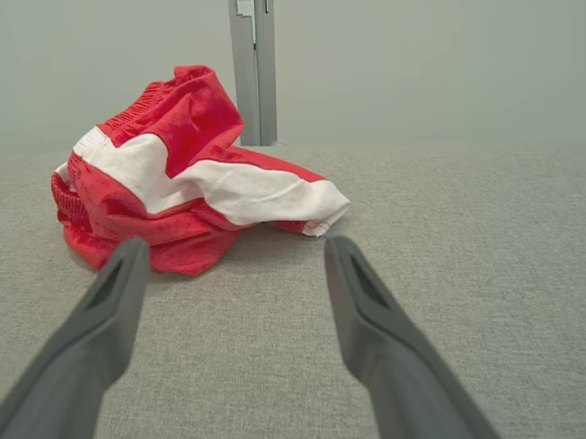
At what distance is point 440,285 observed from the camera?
294 mm

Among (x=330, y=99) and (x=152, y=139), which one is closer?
(x=152, y=139)

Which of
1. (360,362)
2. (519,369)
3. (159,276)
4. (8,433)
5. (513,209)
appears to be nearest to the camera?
(8,433)

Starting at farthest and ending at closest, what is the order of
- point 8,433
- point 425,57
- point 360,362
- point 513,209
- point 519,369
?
point 425,57
point 513,209
point 519,369
point 360,362
point 8,433

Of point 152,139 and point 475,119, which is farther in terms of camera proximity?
point 475,119

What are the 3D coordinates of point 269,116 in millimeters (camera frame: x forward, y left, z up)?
(826, 44, 190)

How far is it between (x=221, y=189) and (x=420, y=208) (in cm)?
17.3

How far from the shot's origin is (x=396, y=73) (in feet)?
2.57

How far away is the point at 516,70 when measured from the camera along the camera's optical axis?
774 mm

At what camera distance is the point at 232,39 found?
0.75m

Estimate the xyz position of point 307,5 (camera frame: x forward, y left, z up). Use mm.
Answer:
(731, -24, 346)

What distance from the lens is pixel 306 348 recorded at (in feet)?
0.82

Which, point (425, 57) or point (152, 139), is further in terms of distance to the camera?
point (425, 57)

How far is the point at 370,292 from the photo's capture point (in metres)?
0.10

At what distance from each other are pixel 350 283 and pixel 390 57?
29.35 inches

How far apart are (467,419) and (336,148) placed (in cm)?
44.3

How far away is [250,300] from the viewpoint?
27.8cm

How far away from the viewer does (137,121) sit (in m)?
0.28

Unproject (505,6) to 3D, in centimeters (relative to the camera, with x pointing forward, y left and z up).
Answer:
(72.6, -32.1, 32.5)

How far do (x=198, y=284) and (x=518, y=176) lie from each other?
0.30m

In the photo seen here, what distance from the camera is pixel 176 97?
0.29 metres

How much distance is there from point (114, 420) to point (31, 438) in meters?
0.18

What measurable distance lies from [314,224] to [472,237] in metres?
0.11
